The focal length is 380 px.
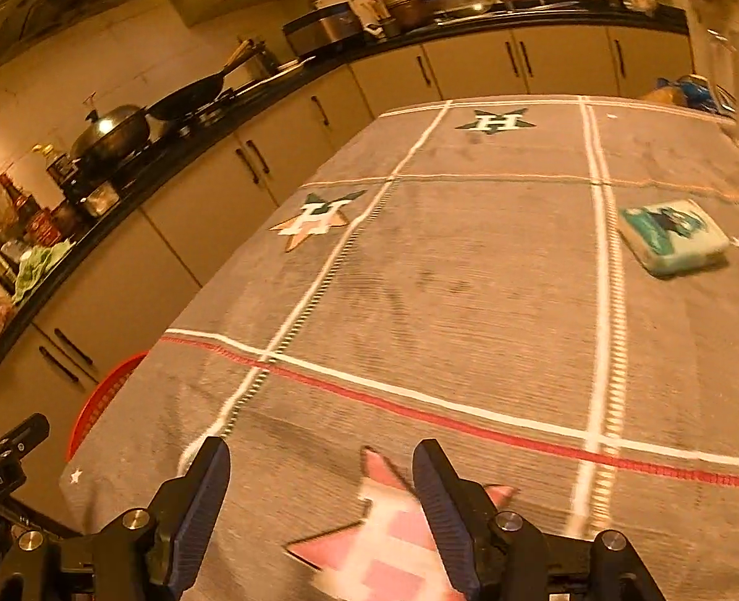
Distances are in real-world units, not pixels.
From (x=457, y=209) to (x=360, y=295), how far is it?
0.117 m

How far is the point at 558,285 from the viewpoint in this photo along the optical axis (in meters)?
0.216

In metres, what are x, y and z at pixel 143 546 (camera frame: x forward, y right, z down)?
(0.057, -0.046, 0.051)

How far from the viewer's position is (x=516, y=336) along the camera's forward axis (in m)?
0.200

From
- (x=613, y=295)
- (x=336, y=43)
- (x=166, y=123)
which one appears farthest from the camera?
(x=336, y=43)

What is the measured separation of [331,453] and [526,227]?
0.682 ft

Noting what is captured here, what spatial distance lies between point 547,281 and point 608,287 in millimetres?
41

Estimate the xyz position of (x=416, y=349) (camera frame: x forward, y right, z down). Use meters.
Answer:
(0.215, 0.027, 0.028)

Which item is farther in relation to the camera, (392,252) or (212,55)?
(212,55)

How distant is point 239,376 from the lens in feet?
0.799

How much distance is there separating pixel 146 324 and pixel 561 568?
3.223 feet

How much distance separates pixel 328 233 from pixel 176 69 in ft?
5.036

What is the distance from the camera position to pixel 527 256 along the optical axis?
24.2 centimetres

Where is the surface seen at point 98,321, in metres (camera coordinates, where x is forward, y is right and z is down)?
(0.727, -0.627, 0.031)

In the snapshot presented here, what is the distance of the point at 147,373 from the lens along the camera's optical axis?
28.3 centimetres

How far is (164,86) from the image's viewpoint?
124.7 centimetres

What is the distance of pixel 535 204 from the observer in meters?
0.282

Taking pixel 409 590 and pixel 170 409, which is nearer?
pixel 409 590

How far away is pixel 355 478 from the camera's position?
0.167 m

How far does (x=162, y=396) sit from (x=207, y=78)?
48.60 inches

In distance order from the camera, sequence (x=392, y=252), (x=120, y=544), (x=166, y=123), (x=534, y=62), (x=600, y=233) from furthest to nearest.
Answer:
(x=166, y=123) → (x=534, y=62) → (x=392, y=252) → (x=600, y=233) → (x=120, y=544)

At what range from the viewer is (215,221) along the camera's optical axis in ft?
3.266

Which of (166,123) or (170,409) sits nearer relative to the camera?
(170,409)
